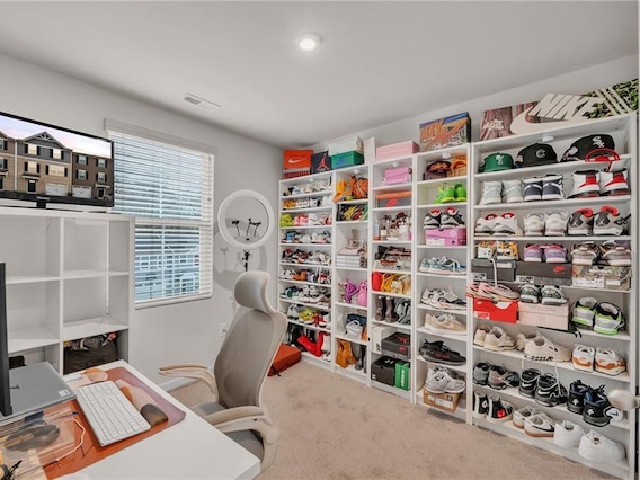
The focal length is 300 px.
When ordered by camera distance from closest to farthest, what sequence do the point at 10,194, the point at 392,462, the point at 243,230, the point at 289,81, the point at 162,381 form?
the point at 10,194 < the point at 392,462 < the point at 289,81 < the point at 162,381 < the point at 243,230

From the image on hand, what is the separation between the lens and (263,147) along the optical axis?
363 cm

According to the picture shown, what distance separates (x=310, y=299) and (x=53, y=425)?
263 centimetres

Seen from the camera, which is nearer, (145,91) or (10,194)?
(10,194)

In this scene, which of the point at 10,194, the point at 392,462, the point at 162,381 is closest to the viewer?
the point at 10,194

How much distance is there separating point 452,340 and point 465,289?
1.67 feet

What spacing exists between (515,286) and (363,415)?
61.8 inches

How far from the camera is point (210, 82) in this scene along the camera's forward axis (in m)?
2.24

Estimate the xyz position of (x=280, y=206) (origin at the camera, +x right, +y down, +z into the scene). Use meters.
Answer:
(-0.53, -0.43, 3.83)

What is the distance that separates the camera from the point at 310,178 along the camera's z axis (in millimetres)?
3586

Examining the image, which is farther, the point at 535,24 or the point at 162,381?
the point at 162,381

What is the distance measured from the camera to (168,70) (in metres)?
2.06

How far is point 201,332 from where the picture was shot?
2.97 m

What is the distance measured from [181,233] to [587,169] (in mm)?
3337

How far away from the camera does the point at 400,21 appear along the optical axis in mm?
1661

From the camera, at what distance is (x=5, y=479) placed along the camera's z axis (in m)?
0.72

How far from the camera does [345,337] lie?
3.17 m

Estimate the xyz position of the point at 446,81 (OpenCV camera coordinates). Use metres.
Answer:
(0.96, -1.21, 2.32)

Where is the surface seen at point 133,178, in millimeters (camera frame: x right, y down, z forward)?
(-1651, -542, 2544)

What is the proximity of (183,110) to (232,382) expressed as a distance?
7.92 ft

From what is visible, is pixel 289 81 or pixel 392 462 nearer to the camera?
pixel 392 462

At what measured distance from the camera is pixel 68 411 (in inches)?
41.7

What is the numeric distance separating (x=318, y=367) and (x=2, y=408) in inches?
113
